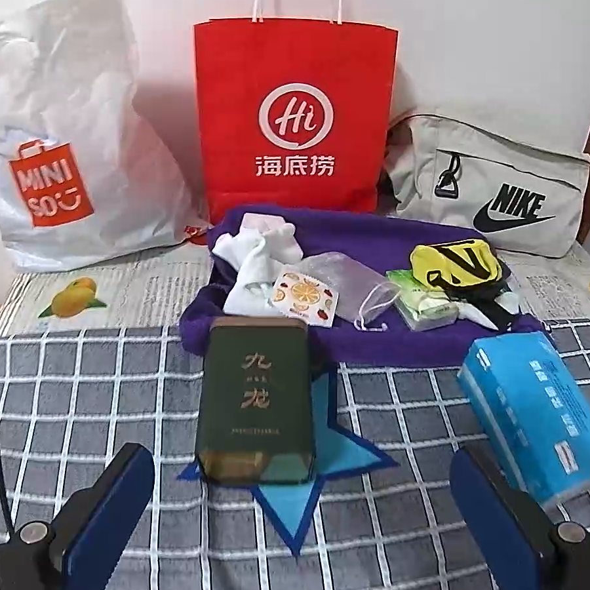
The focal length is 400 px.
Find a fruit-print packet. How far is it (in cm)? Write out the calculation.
Pixel: (305, 297)
Edge pixels: (273, 286), (335, 310)
Size in pixels = sqrt((335 - 273)^2 + (310 - 286)^2) = 66 px
Physical size: about 6.4 cm
Depth = focal length * physical size / size in pixels = 400 * 6.4 / 66 = 38.8 cm
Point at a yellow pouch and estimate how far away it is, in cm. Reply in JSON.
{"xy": [456, 265], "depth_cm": 42.5}
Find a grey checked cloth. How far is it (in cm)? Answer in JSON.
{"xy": [113, 394], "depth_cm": 33.2}
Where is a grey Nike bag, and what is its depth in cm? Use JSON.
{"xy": [499, 193], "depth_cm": 47.9}
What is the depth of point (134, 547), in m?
0.247
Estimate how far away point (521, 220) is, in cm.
49.8
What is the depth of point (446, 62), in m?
0.484
